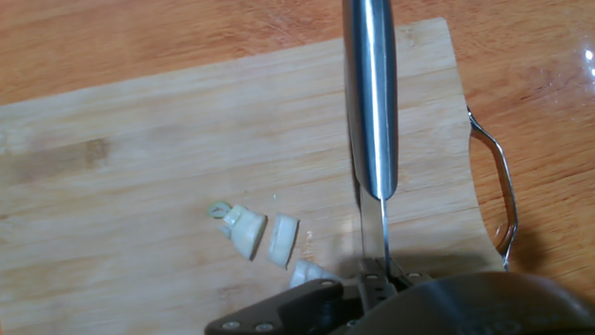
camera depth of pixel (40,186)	29.4 centimetres
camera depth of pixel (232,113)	29.5 centimetres
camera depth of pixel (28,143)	29.7 centimetres
